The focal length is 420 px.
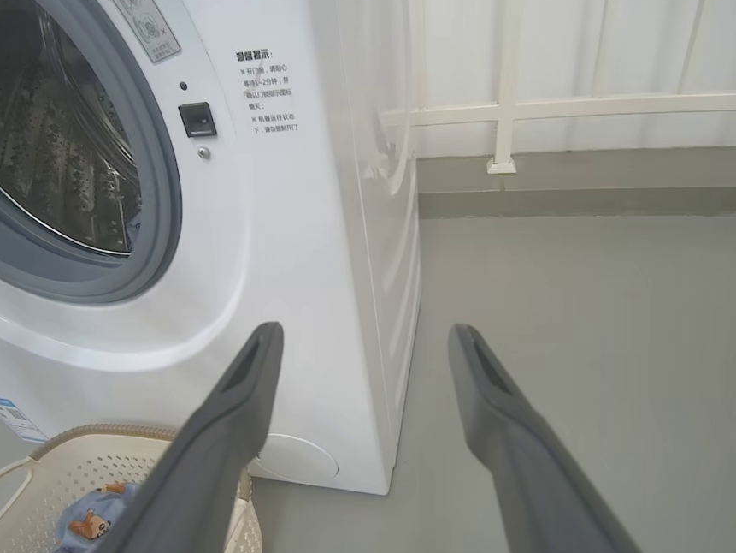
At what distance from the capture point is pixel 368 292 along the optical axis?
35.1 cm

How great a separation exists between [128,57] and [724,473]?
0.68 m

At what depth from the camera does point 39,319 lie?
45.7cm

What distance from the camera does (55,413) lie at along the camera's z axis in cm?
53.6

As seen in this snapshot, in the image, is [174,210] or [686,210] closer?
[174,210]

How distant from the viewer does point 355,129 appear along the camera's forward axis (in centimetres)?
30.2

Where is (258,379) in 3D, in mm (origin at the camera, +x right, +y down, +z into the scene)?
(-22, 21, 85)

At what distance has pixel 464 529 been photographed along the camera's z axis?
1.471 ft

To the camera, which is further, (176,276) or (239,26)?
(176,276)

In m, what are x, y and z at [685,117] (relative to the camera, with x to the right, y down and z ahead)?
(0.756, -0.377, 1.033)

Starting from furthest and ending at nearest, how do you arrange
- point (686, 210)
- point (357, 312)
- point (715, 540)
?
point (686, 210) > point (715, 540) > point (357, 312)

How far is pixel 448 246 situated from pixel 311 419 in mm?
648

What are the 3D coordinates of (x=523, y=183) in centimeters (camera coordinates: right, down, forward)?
(36.9, -21.9, 103.2)

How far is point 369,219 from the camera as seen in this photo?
35.0 centimetres

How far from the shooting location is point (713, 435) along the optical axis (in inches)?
19.64

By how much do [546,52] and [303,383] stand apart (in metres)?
0.95

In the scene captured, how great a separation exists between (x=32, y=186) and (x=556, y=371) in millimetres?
769

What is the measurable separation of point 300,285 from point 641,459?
0.46 meters

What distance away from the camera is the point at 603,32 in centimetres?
91.8

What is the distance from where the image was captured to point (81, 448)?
0.48m

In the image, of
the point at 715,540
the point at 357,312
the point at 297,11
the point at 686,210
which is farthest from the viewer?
the point at 686,210

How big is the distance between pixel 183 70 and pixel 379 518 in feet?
1.56
